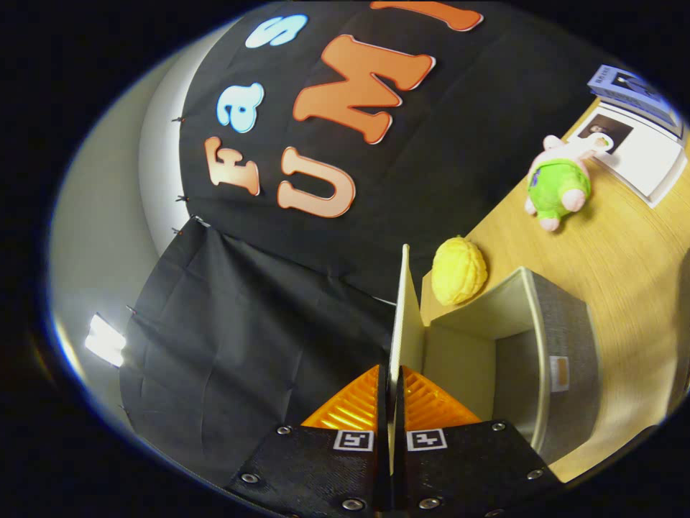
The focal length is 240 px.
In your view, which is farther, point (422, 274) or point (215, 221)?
point (215, 221)

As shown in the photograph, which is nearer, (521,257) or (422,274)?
(521,257)

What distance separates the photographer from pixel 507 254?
1.448ft

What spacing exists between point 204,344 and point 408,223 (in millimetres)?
1007

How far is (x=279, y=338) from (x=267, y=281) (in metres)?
0.302

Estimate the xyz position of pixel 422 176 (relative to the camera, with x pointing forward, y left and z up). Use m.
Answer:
(0.645, -0.222, 0.289)

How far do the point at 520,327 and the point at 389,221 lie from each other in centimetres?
62.8

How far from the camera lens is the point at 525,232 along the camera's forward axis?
15.95 inches

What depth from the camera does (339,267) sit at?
1143mm

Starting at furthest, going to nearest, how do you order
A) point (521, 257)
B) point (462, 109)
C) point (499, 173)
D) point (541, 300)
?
1. point (499, 173)
2. point (462, 109)
3. point (521, 257)
4. point (541, 300)

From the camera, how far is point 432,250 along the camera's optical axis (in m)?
0.867

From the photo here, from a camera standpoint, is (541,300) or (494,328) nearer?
(541,300)

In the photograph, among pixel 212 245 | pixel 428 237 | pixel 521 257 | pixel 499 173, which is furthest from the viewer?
pixel 212 245

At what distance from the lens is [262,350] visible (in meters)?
0.872

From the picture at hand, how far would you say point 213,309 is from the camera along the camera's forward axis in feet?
3.004

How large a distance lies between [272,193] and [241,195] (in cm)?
18.5

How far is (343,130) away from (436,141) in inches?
10.61

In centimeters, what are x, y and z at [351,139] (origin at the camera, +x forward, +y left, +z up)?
(62.0, -0.1, 40.8)

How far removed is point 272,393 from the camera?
0.772m

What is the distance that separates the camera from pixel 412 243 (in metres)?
0.876

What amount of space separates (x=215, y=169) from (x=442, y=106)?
92.6 cm

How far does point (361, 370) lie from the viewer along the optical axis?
35.52 inches

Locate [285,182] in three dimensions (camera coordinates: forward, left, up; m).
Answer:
(0.828, 0.232, 0.326)
